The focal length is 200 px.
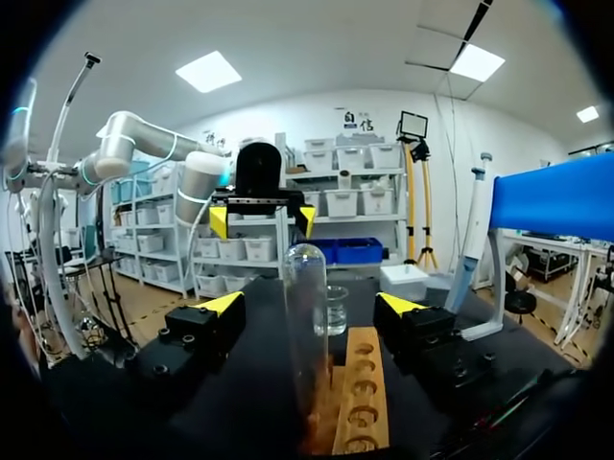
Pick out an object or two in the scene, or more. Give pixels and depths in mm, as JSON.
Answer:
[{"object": "tube", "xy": [304, 287], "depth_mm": 125}]

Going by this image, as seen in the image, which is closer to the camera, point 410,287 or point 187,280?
point 410,287

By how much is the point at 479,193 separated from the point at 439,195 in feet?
7.663

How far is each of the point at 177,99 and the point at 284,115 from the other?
62.24 inches

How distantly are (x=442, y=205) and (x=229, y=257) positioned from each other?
251.9cm

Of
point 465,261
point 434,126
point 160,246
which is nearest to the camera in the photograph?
point 465,261

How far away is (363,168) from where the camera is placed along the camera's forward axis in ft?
5.829

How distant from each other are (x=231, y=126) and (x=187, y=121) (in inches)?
37.96

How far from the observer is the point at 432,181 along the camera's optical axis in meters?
2.090

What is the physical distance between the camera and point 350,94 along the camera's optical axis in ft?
7.280

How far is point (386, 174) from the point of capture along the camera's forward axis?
172.5 cm

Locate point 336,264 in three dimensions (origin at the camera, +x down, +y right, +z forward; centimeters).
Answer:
(35.5, 22.3, 176.2)

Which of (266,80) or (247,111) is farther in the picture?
(247,111)

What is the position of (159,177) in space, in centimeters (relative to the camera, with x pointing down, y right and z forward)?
(-64.3, -210.8, 219.4)

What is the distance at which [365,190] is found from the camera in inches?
66.90

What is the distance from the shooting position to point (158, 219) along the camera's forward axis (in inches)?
96.83

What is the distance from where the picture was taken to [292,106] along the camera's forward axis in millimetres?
2354

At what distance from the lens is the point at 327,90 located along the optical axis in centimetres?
226.9
